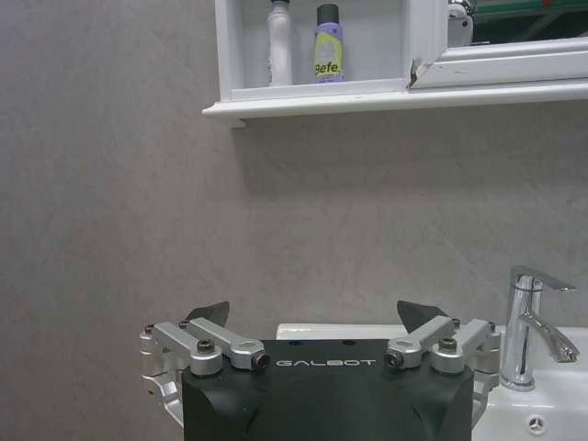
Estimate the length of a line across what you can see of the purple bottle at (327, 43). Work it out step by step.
Actual size ~ 4.0 cm
Opposite edges: (316, 43), (342, 43)
Size in the image = 342 - 316 = 26 px
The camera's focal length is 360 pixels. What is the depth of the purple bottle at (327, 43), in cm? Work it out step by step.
Depth = focal length * actual size / size in the image = 360 * 4.0 / 26 = 55.4 cm
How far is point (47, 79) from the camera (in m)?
0.687
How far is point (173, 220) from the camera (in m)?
0.691
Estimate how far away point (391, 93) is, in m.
0.501
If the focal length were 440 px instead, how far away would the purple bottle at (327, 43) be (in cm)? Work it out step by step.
Depth = focal length * actual size / size in the image = 440 * 4.0 / 26 = 67.7 cm
